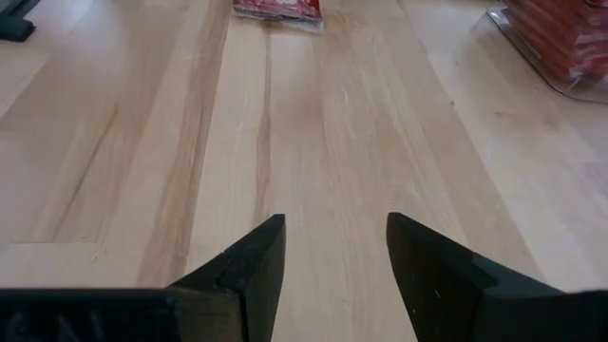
**Point column 583, row 125 closer than 60 centimeters to the lens? (yes/no)**
Yes

**What's the depth to point column 395, row 184? In centimeters, please. Tell me briefly.**
The camera is 23.6 centimeters from point column 395, row 184.

**point column 346, row 107 vs point column 397, row 26, which is further away
Tell me briefly.**
Point column 397, row 26.

